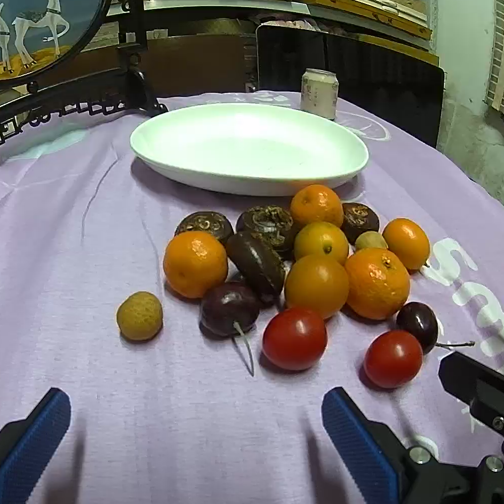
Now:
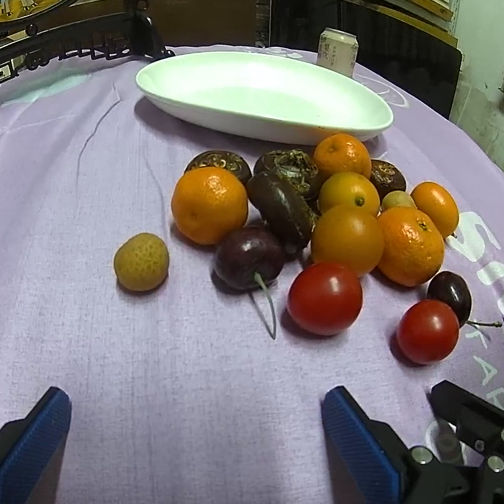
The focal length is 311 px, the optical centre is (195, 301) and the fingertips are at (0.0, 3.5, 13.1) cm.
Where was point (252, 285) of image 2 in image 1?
[233, 331]
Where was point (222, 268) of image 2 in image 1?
[206, 318]
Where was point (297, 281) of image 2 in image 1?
[269, 327]
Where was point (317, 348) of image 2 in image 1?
[291, 381]
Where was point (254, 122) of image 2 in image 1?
[237, 181]
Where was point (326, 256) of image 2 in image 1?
[296, 301]
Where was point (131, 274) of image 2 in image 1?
[132, 327]
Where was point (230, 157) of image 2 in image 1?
[214, 217]
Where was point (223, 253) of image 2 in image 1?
[206, 306]
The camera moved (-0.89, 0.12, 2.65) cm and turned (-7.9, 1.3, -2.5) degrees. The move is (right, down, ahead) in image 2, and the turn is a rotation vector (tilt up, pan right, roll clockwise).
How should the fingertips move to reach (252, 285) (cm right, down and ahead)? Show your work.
Match in image 1: (233, 331)
Lens distortion: small
Corrected for the turn = (233, 331) rotated by (7.9, -1.3, 2.5) degrees = (225, 289)
Parallax in x = 225 - 252 = -27 px
Pixels from centre = 225 - 195 = 30 px
Depth = (focal length · move right - pixels from centre · move ahead) / parallax = (311 · (-0.89) - 30 · 2.65) / (-27) = (-276.79 - 79.5) / (-27) = -356.29 / (-27) = 13.2 cm
Right of the camera = (x - centre x) · depth / focal length = (252 - 195) · 13.2 / 311 = 2.4 cm
Down from the camera = (y - centre y) · depth / focal length = (285 - 301) · 13.2 / 311 = -0.7 cm
Offset = (right, down, depth) - fingertips = (2.4, -0.7, 13.2) - (0.0, 3.5, 13.1) = (2.4, -4.2, 0.1) cm
Would the fingertips close on that exact spot? no
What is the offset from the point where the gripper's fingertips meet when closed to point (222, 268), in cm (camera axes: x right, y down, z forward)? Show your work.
Match in image 1: (206, 318)
Lens distortion: small
Corrected for the turn = (206, 318) rotated by (7.9, -1.3, 2.5) degrees = (199, 275)
Parallax in x = 199 - 222 = -23 px
Pixels from centre = 199 - 195 = 4 px
Depth = (focal length · move right - pixels from centre · move ahead) / parallax = (311 · (-0.89) - 4 · 2.65) / (-23) = (-276.79 - 10.6) / (-23) = -287.39 / (-23) = 12.5 cm
Right of the camera = (x - centre x) · depth / focal length = (222 - 195) · 12.5 / 311 = 1.1 cm
Down from the camera = (y - centre y) · depth / focal length = (268 - 301) · 12.5 / 311 = -1.3 cm
Offset = (right, down, depth) - fingertips = (1.1, -1.3, 12.5) - (0.0, 3.5, 13.1) = (1.1, -4.8, -0.6) cm
Would the fingertips close on that exact spot? no
